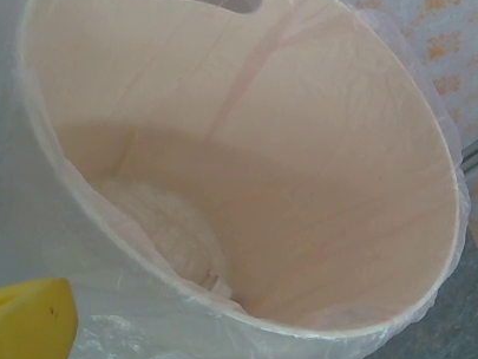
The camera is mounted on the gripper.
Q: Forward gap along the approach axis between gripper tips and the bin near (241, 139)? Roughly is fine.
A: The bin near (241, 139): 13 inches.
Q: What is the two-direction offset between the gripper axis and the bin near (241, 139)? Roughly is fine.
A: It's 2 inches to the left and 5 inches down.
